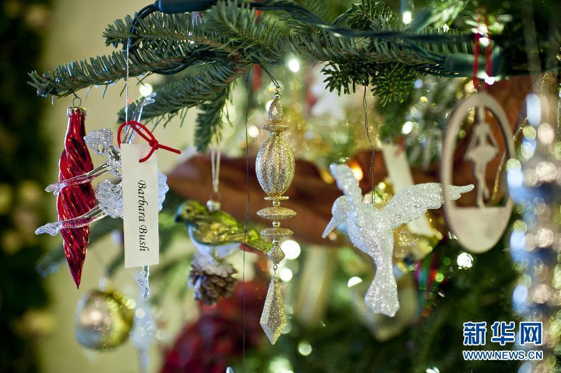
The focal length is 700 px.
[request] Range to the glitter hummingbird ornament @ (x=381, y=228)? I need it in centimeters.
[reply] 45.4
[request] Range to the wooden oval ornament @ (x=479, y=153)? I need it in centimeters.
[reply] 43.7
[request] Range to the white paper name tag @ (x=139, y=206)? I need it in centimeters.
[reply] 45.2
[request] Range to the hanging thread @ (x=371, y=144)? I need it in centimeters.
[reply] 46.3
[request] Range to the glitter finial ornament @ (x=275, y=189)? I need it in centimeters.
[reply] 44.7
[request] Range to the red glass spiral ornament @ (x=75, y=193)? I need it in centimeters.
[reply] 47.2
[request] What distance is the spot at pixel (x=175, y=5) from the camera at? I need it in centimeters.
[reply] 40.9
